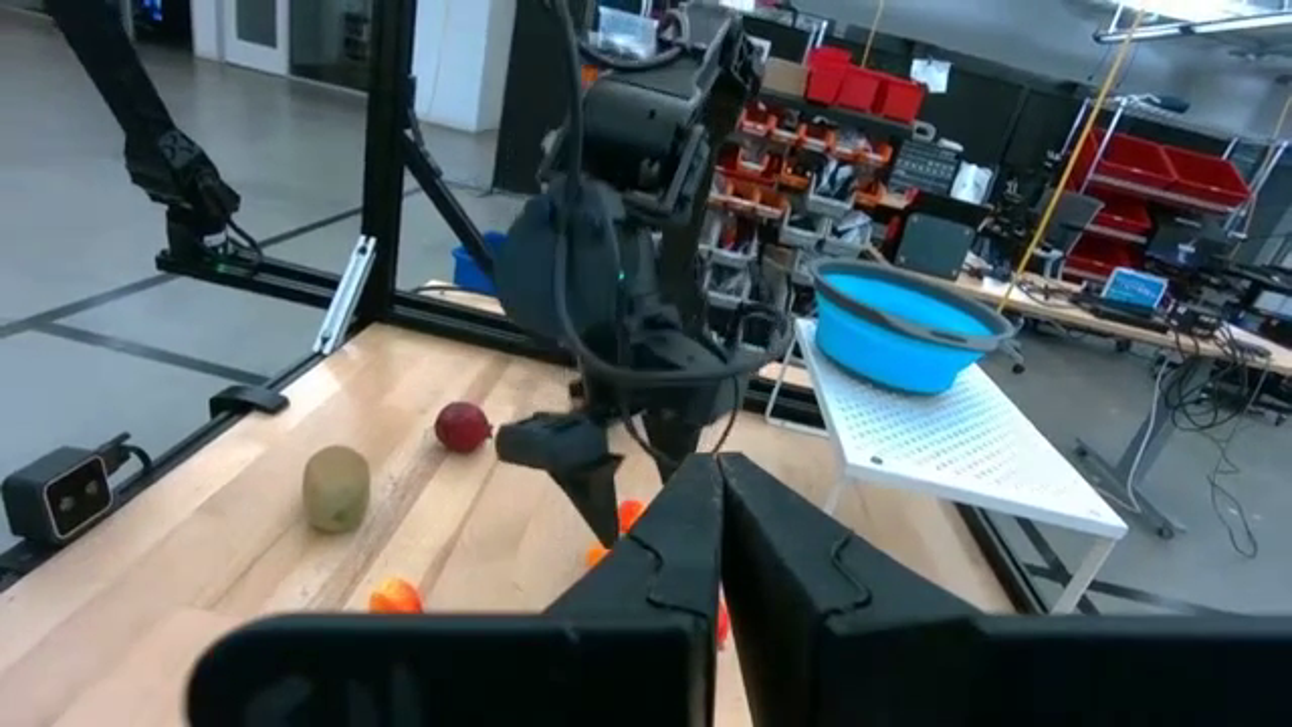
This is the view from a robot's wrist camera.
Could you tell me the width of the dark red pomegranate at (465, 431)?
4.6 cm
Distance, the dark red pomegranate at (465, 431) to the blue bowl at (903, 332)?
39.8 cm
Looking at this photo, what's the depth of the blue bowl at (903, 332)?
55.8 cm
